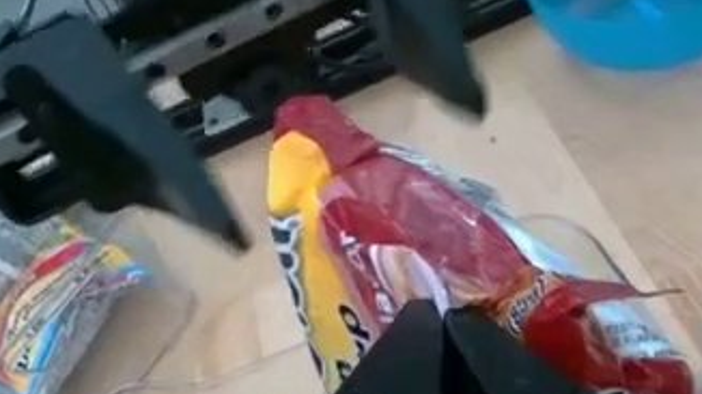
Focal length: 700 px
Which would the camera see as farther away: point (593, 339) or point (158, 302)?

point (158, 302)

between point (46, 201) and point (255, 339) which is further from camera

point (255, 339)

Compute the depth of point (576, 255) in camera coordinates. Use mm. No need to be exact.

roughly 406 mm

camera to point (41, 270) distance pls
Use mm. No need to be exact.

roughly 489 mm

Determine the distance from point (593, 339) to point (255, 339). Use mm. No need to be exact.

roughly 374 mm

the depth at point (535, 61), in mm? No need to be exact.

roughly 532 mm

